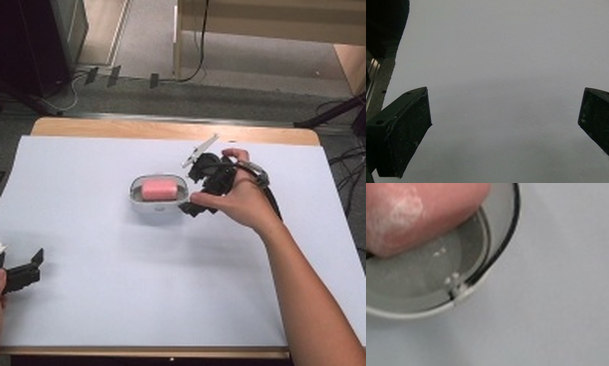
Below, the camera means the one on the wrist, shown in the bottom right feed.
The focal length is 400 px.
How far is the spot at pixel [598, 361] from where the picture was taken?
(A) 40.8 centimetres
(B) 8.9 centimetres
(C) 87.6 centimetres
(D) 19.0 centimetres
D
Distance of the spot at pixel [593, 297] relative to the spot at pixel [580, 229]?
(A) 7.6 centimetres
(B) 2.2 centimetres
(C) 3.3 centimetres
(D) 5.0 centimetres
C
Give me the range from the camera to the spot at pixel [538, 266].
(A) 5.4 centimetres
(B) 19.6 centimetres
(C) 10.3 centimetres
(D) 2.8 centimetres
B
